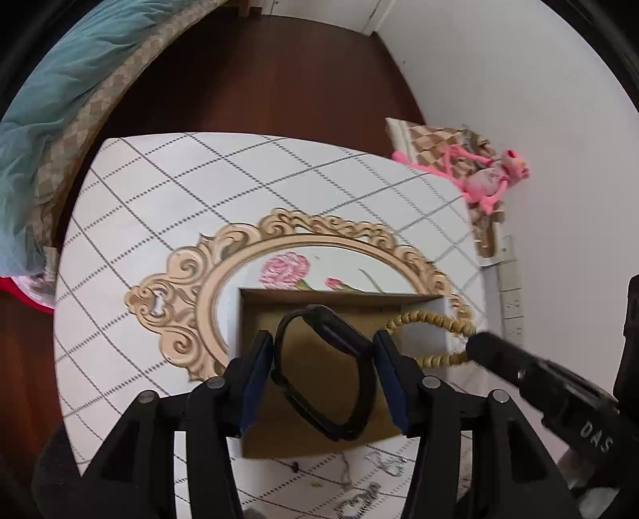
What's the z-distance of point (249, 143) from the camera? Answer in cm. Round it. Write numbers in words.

twenty-five centimetres

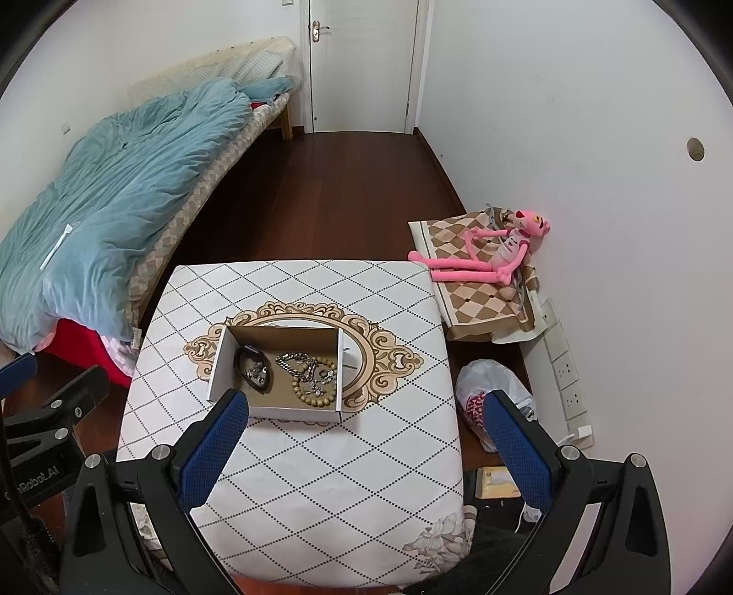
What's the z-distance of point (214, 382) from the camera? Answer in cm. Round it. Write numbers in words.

thirty-four centimetres

